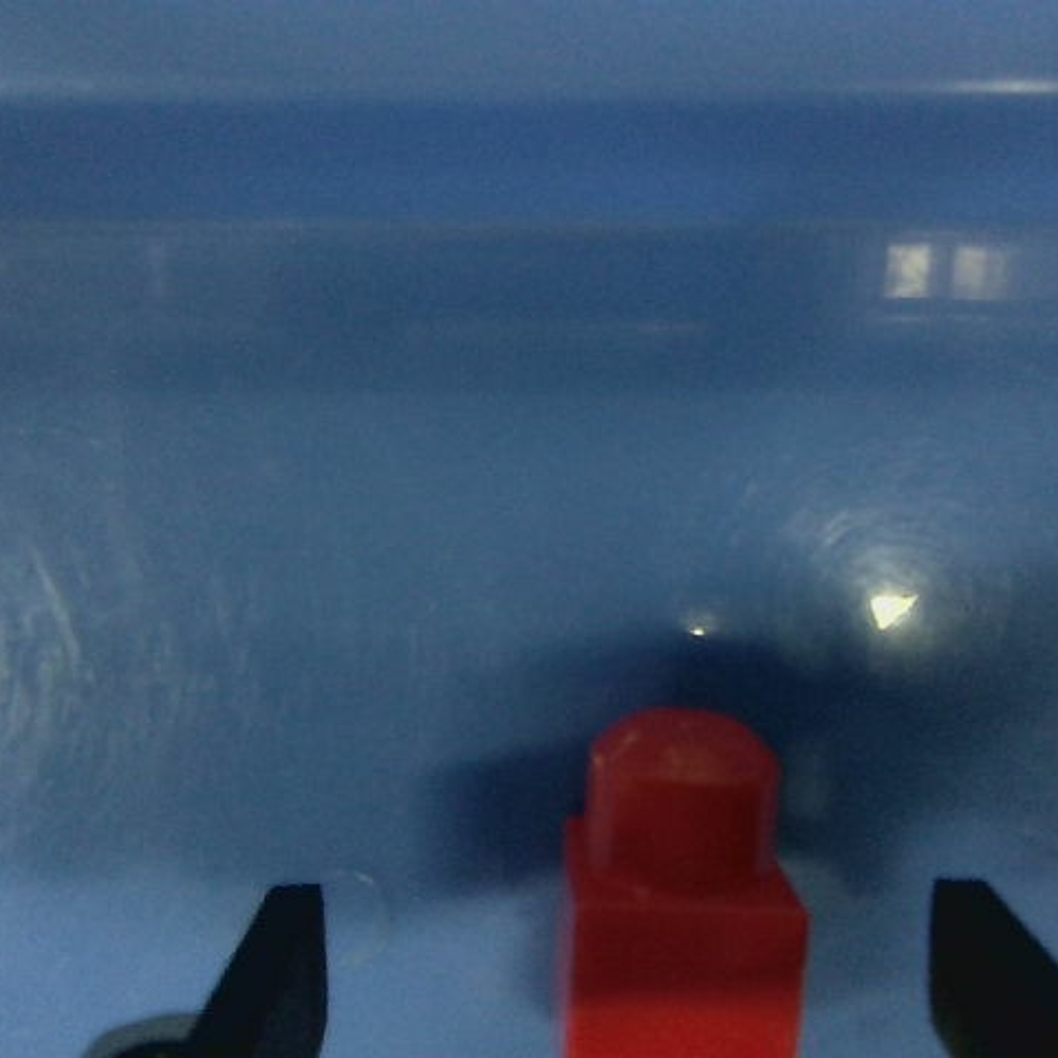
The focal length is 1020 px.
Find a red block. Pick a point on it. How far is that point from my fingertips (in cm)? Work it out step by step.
Where the fingertips would meet: at (633, 899), depth ≈ 16.0 cm
Red block: at (688, 924), depth ≈ 13.8 cm
Ahead = object depth − fingertip depth = 13.8 − 16.0 = -2.2 cm
Right of the fingertips ≈ 0.6 cm
Down from the fingertips ≈ -0.5 cm
Total distance = √(ahead² + right² + down²) = √((-2.2)² + 0.6² + (-0.5)²) = 2.3 cm
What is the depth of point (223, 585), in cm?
16.0
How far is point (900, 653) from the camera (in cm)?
16.5
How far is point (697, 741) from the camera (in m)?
0.149
